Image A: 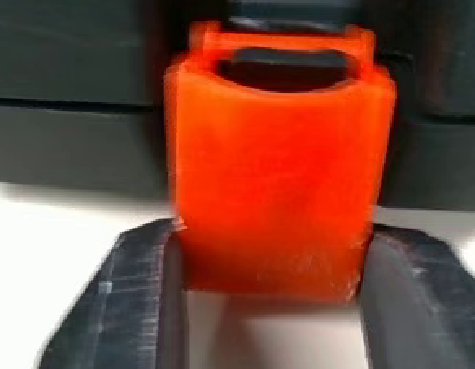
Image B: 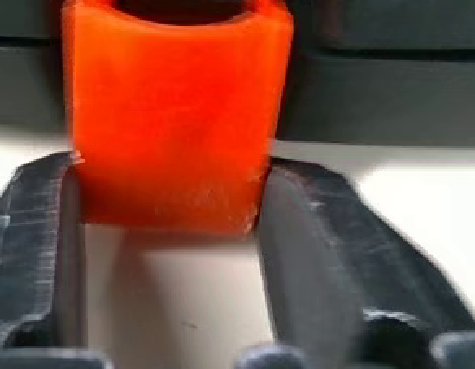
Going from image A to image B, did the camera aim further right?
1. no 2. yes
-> 2
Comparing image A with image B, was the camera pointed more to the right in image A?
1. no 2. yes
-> 1
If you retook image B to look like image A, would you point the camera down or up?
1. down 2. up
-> 2
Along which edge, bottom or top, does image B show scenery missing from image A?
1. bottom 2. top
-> 1
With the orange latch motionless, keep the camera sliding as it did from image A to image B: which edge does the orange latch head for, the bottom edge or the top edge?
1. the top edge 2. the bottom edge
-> 1
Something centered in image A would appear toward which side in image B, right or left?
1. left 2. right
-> 1
